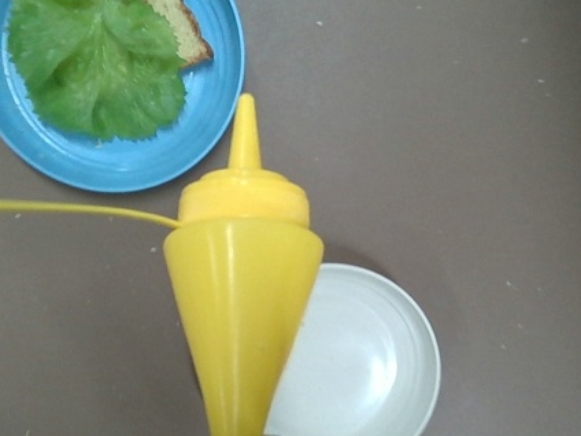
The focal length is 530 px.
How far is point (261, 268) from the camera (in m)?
0.13
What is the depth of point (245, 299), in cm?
13.0
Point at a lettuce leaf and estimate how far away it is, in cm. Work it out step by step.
Location: (92, 51)
Edges: (7, 45), (175, 38)
Span in pixels = √((175 - 7)² + (45 - 38)²) = 168 px
Physical span ≈ 10.8 cm
Distance from the camera = focal length · physical span / span in pixels = 530 · 10.8 / 168 = 34.1 cm
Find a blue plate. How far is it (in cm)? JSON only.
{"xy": [119, 165], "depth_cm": 39.6}
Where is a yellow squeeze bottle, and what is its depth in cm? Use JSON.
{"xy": [244, 252], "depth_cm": 13.1}
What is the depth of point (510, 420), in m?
0.49
